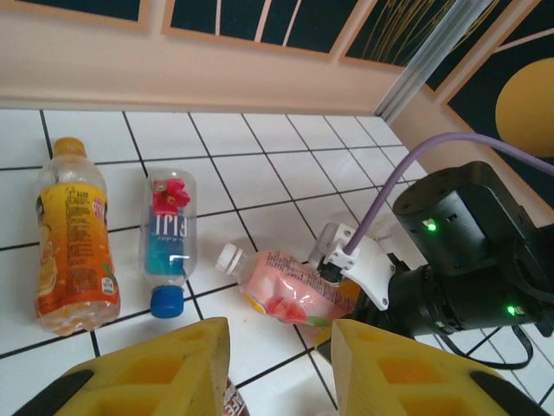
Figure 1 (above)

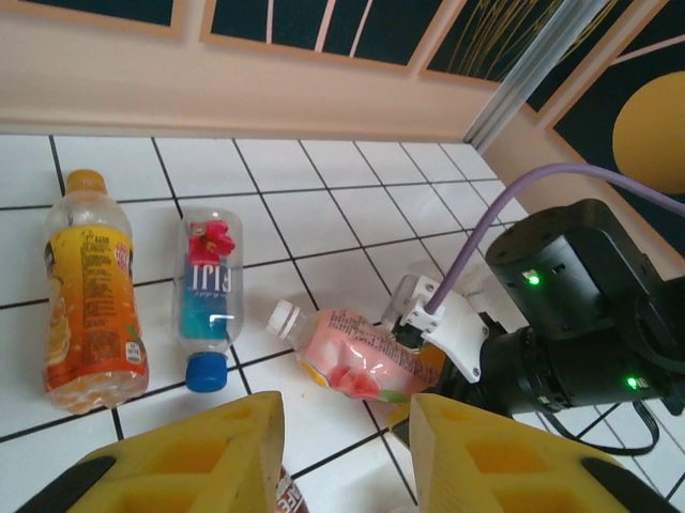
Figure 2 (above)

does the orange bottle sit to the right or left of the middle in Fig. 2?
Left.
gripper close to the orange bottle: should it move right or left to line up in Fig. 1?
Left.
